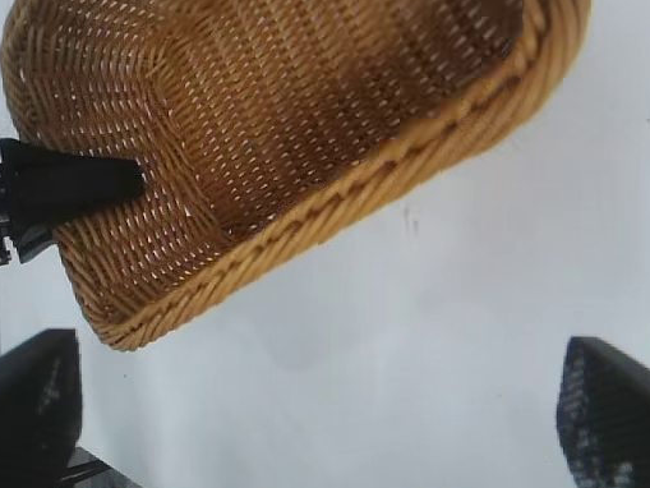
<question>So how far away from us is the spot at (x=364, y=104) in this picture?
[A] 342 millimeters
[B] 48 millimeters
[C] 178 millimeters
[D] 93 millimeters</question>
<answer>[A]</answer>
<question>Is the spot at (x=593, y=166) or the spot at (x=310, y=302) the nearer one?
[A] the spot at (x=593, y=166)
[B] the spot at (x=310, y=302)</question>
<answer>[A]</answer>
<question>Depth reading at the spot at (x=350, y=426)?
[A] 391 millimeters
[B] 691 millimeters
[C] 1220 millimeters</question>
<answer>[A]</answer>
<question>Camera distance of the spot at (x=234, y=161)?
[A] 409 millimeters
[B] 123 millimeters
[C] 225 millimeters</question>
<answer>[A]</answer>
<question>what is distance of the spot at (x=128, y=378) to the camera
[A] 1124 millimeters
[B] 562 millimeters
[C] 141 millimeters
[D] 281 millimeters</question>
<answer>[B]</answer>
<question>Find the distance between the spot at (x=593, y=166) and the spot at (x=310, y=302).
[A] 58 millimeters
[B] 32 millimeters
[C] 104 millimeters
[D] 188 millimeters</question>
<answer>[D]</answer>
